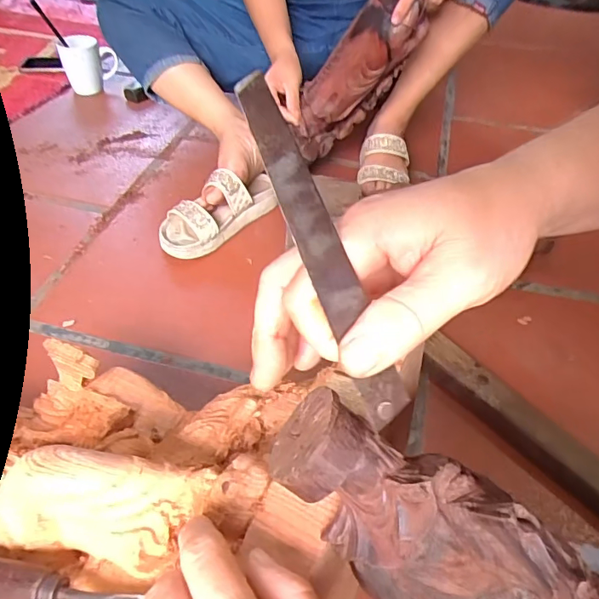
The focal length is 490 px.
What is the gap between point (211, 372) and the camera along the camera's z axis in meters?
0.59

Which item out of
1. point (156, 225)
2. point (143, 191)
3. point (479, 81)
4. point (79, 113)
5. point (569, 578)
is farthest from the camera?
point (479, 81)

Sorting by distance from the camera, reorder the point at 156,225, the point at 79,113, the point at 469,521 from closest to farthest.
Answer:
the point at 469,521 → the point at 156,225 → the point at 79,113

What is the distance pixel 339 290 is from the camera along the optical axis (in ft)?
0.62

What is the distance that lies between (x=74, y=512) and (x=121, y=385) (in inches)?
6.66

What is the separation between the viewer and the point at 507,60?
1.29 m

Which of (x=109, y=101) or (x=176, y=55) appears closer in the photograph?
(x=176, y=55)

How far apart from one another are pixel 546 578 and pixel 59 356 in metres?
0.40

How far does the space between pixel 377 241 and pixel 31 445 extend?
37.1 cm

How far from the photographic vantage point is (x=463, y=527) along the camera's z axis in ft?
0.69

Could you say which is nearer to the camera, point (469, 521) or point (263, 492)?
point (469, 521)

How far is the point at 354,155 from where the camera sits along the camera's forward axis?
3.053ft

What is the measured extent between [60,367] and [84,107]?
774 mm

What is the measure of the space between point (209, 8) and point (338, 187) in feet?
1.46

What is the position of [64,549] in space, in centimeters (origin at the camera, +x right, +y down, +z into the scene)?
(-14.7, 15.6, 30.4)

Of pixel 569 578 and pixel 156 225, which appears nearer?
pixel 569 578

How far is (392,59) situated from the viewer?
0.69 meters

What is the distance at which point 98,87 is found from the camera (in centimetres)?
106.9

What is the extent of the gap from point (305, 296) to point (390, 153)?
0.69 meters

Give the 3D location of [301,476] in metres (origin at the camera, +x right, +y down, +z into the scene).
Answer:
(0.001, 0.075, 0.207)

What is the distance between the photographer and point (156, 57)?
814mm

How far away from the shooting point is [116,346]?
60.4cm

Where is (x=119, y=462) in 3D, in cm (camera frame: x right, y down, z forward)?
(-11.2, 10.1, 30.3)
